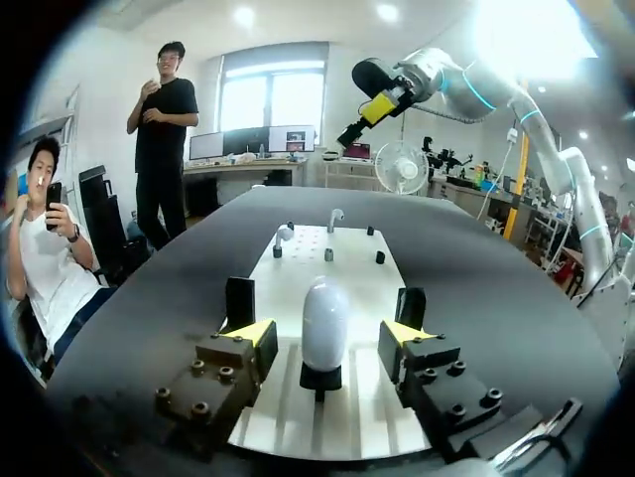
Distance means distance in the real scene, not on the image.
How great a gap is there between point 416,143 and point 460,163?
3.641 feet

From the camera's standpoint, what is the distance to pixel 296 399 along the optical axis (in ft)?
0.305

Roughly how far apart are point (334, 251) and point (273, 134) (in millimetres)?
2521

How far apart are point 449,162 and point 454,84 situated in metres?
1.535

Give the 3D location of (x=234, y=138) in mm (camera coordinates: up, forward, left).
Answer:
(1347, 2270, 1193)

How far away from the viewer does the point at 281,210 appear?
427mm

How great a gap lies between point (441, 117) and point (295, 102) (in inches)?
81.21

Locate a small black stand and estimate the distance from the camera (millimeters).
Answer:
(319,378), 88 millimeters

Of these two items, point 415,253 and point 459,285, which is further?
point 415,253

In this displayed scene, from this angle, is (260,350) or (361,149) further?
(361,149)

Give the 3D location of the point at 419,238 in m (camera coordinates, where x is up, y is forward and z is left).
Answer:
(0.008, 0.328, -0.155)

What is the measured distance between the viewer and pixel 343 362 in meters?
0.120

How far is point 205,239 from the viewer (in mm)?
288

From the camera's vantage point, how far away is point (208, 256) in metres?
0.245

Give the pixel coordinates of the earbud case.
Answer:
(324, 322)

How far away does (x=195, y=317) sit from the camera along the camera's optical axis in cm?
15.0

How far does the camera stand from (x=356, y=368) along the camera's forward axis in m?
0.116

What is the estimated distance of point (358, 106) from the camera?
2.347 m

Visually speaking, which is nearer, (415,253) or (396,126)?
(415,253)
